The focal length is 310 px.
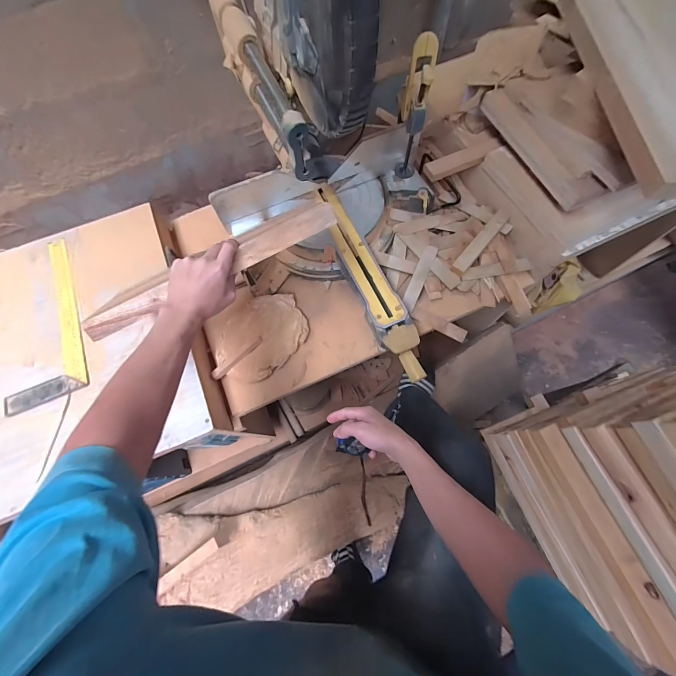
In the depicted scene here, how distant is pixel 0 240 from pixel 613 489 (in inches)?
81.72

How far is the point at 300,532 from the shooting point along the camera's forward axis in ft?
3.468

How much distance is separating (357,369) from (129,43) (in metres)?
1.330

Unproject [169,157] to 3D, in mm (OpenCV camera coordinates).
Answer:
(-689, -736, 1271)

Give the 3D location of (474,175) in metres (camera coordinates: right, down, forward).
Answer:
(0.379, -0.453, 0.867)

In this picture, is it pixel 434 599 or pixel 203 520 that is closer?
pixel 434 599

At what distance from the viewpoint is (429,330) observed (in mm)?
774

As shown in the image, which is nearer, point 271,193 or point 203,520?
point 271,193

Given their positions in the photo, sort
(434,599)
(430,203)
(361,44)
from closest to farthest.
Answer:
(361,44), (434,599), (430,203)

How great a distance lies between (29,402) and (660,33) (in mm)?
1417

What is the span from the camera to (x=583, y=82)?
1.951ft

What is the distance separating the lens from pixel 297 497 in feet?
3.657

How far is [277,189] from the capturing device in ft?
2.328

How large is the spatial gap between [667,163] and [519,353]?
4.080 feet

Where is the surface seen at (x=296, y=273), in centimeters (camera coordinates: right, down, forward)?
(-10.8, -16.6, 80.7)

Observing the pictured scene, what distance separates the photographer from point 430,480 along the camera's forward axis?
17.44 inches

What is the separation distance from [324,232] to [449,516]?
612 mm

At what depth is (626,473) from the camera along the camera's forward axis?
0.499 metres

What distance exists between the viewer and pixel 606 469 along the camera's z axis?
0.537 metres

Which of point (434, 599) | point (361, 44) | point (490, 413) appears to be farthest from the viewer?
point (490, 413)

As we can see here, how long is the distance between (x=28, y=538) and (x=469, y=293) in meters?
0.823

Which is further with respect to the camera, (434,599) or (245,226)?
(245,226)

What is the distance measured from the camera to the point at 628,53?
0.556 metres
